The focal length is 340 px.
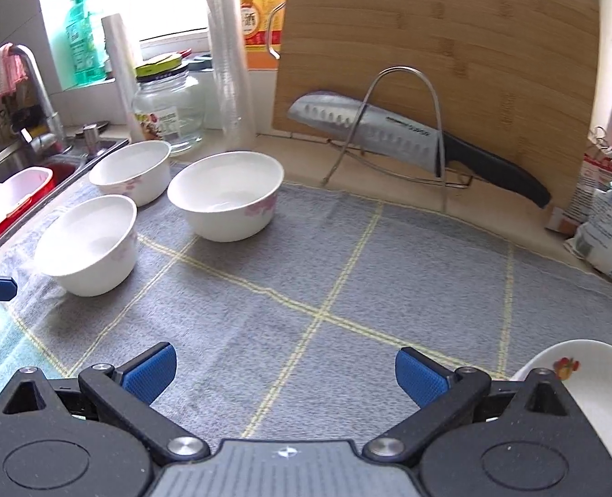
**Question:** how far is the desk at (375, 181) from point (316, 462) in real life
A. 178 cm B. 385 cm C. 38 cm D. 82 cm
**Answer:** C. 38 cm

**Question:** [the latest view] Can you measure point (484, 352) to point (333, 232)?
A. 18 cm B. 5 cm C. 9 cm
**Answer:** A. 18 cm

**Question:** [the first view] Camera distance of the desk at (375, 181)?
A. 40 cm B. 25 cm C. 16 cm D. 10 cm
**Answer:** A. 40 cm

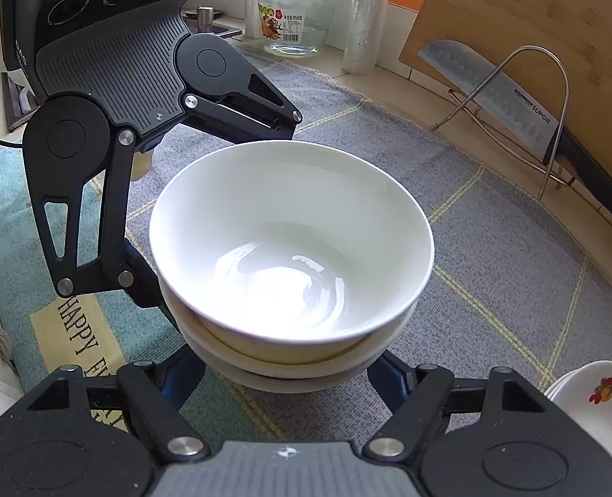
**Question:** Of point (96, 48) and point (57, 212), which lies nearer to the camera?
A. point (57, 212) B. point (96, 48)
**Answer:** B. point (96, 48)

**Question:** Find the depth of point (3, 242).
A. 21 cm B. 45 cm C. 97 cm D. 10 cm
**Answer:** A. 21 cm

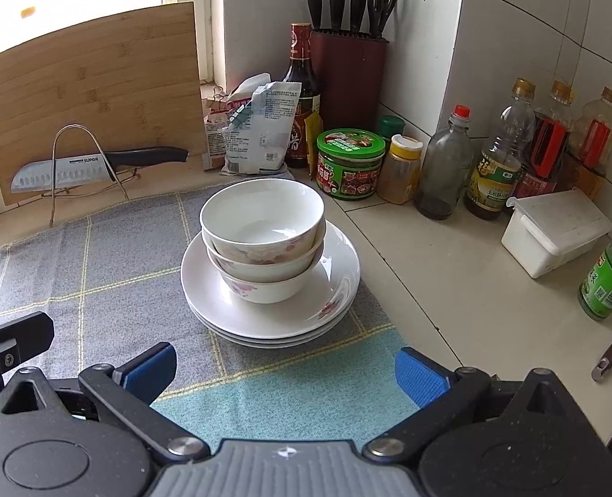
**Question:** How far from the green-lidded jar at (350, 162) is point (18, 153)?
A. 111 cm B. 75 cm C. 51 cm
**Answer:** C. 51 cm

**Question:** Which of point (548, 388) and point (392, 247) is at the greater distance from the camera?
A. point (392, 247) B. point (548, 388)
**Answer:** A. point (392, 247)

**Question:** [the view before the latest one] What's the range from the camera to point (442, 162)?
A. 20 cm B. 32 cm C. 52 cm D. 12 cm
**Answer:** B. 32 cm

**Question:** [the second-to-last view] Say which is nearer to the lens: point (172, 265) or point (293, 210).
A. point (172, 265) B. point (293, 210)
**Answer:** A. point (172, 265)

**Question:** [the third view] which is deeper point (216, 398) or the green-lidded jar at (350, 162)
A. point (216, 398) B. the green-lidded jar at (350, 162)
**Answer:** B. the green-lidded jar at (350, 162)

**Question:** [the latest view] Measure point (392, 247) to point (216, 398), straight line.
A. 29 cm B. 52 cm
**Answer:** A. 29 cm

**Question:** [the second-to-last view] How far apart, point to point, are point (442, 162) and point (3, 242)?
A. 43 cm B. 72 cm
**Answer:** A. 43 cm

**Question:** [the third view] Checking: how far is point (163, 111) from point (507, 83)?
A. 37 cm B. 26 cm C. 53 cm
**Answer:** C. 53 cm

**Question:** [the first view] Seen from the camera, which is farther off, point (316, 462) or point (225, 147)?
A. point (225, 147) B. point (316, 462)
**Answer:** A. point (225, 147)

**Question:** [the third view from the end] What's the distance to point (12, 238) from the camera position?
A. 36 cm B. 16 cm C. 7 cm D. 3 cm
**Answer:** A. 36 cm

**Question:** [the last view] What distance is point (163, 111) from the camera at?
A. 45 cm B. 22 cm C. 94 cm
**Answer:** A. 45 cm

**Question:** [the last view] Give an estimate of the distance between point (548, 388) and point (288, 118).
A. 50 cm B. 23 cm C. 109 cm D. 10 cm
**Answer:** A. 50 cm

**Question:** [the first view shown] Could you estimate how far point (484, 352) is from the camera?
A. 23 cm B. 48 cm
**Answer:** A. 23 cm

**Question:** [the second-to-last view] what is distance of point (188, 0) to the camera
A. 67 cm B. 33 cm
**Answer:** A. 67 cm

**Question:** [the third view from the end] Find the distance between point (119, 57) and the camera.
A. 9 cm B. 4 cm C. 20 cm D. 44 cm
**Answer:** D. 44 cm

